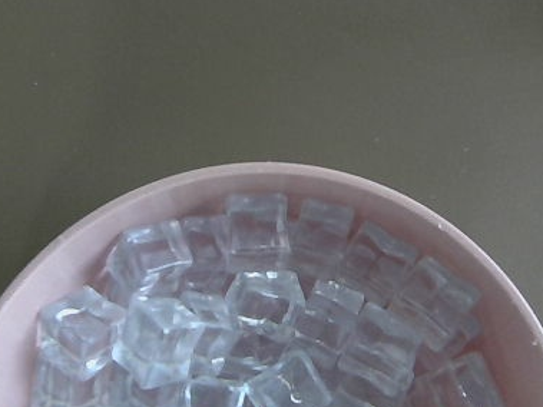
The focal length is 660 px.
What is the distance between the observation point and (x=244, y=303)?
252 millimetres

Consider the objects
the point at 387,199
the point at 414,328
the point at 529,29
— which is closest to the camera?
the point at 387,199

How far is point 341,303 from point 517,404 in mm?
72

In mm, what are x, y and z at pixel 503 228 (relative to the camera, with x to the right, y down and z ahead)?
(109, 12, 307)

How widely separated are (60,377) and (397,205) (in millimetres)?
133

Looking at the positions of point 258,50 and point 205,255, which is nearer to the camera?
point 205,255

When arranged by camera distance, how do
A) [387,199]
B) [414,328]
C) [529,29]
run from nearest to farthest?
1. [387,199]
2. [414,328]
3. [529,29]

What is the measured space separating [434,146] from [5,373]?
7.88 inches

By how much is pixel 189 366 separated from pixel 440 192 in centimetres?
14.0

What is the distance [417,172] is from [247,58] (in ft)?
0.321

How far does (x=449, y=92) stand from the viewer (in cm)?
30.9

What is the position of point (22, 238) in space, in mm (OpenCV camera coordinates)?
(-114, 16, 317)

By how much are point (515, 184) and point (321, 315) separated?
122mm

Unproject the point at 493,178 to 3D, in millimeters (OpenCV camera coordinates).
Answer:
(105, -12, 308)

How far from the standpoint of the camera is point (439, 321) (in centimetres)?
23.9

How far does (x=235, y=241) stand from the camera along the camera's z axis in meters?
0.249

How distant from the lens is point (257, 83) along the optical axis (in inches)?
12.32

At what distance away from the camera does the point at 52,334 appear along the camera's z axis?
0.793 ft

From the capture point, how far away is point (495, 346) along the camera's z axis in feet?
0.800

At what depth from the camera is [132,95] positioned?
315 mm

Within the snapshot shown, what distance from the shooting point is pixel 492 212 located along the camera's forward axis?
308 millimetres

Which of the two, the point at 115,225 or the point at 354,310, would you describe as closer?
the point at 115,225

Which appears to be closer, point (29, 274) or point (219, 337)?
point (29, 274)
